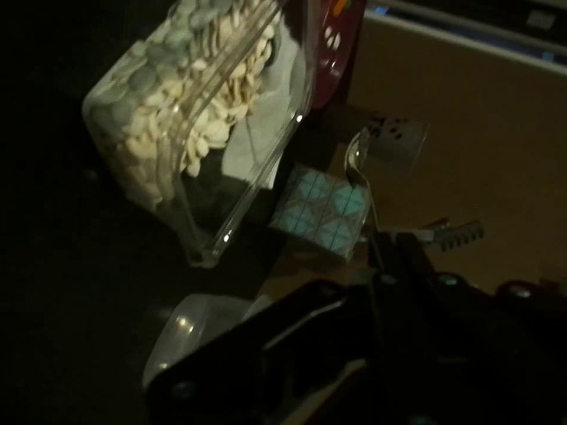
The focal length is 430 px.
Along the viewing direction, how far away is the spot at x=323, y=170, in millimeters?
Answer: 896 mm.
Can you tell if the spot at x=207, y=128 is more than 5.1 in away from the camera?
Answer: Yep.
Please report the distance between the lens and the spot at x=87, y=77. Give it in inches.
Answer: 8 in.
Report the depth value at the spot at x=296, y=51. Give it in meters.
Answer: 0.47 m.
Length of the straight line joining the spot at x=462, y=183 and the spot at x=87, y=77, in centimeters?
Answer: 87 cm.
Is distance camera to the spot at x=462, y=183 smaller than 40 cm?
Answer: Nope.
